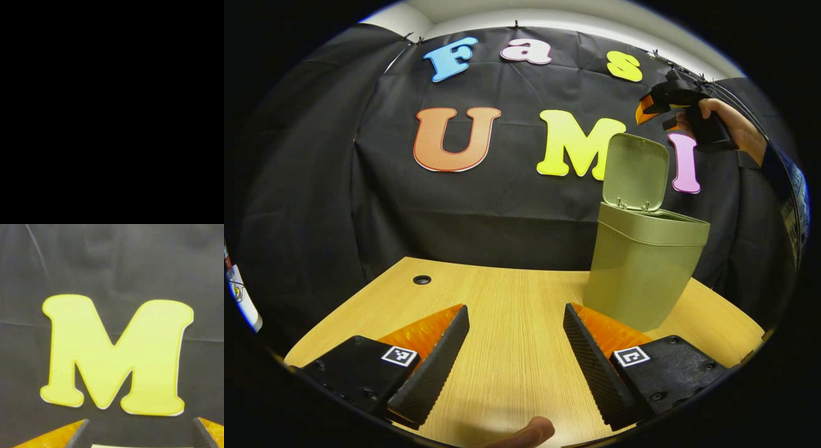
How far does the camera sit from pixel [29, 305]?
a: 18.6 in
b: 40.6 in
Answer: a
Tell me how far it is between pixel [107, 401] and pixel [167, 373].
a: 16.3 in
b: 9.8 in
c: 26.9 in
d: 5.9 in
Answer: d
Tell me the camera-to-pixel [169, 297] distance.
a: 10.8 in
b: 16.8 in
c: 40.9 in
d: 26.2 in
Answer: b
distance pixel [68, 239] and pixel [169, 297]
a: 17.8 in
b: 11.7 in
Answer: b
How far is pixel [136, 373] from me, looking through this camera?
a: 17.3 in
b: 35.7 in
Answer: a
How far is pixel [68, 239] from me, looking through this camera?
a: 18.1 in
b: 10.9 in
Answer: a
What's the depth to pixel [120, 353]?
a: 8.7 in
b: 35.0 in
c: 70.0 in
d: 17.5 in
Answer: d
